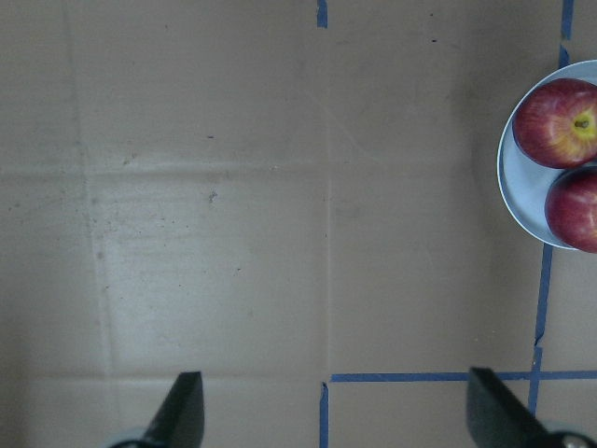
1. Sideways move to line up with the plate @ (525, 181), please. (in cm)
right: 21.3
2. Sideways move to line up with the apple @ (554, 126), please. (in cm)
right: 20.2
3. How far forward must the end effector still travel before its fingertips draw level with the apple @ (554, 126) (cm)? Digits only.
22.2
4. How far ahead of the fingertips is the plate @ (525, 181), measured along the gripper's pointing direction (cm)? Digits only.
28.8
